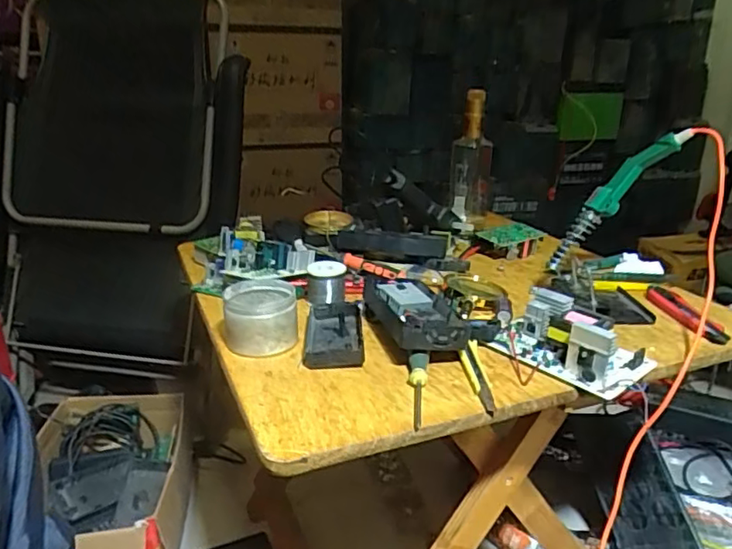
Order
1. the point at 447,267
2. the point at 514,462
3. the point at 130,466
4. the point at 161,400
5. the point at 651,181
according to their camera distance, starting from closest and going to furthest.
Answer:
the point at 514,462
the point at 447,267
the point at 130,466
the point at 161,400
the point at 651,181

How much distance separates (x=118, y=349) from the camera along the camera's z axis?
1.23 metres

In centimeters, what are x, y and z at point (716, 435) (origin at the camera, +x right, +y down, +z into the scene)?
(76.0, 34.9, 125.8)

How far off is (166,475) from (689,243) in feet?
5.01

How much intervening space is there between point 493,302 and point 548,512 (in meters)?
0.33

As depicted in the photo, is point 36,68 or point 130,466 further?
point 36,68

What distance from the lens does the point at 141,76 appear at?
1196mm

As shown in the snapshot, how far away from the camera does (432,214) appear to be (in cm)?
95.8

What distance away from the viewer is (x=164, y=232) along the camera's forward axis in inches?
46.25

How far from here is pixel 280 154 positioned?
4.971 feet

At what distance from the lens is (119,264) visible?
3.988 feet

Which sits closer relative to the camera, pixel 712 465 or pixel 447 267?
pixel 447 267

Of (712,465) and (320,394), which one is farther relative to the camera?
(712,465)

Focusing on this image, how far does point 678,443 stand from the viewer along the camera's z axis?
4.273 feet

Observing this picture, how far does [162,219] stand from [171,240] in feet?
0.15

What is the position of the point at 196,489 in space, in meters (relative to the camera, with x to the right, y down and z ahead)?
(-0.365, 0.464, 1.250)

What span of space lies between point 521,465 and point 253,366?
36.5 centimetres

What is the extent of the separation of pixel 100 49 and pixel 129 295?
1.717 ft

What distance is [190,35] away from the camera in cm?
117.7

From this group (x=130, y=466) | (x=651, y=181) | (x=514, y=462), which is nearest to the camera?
(x=514, y=462)

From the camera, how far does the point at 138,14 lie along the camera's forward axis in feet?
3.97

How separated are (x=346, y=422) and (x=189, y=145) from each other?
812 millimetres

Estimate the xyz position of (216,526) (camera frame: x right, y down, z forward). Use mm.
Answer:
(-305, 515, 1183)
